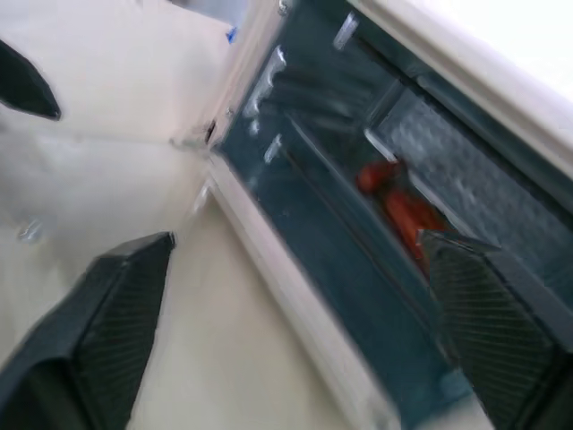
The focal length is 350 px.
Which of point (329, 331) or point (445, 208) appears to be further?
point (445, 208)

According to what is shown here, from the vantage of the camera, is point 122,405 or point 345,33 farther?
point 345,33

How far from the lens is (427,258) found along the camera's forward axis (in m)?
0.097

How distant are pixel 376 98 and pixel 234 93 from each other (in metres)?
0.154

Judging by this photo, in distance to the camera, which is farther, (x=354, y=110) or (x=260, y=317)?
(x=354, y=110)

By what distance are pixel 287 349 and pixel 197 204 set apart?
0.459 ft

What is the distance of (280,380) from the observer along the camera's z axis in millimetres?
217

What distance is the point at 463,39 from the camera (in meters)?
0.150

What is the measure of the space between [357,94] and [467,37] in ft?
0.622

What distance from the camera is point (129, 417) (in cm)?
7.3

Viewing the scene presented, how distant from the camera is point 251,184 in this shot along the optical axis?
316 millimetres

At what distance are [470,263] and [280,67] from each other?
0.228m

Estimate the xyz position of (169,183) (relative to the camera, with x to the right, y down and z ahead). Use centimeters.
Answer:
(-9.6, -2.7, 30.6)

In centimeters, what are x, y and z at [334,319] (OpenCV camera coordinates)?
(3.3, 6.6, 22.1)

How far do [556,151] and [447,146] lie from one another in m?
0.211

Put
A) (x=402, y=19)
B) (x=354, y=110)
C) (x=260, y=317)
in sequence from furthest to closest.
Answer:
(x=354, y=110)
(x=260, y=317)
(x=402, y=19)

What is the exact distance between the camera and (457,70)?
156mm

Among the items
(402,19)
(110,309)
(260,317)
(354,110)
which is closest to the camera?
(110,309)

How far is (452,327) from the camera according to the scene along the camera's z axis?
8.2 cm

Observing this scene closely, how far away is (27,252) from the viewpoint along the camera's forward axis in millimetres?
198

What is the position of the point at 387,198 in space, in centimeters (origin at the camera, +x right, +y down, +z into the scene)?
(8.9, -1.3, 29.8)

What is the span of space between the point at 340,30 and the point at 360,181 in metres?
0.115

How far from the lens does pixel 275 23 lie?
23.9 cm
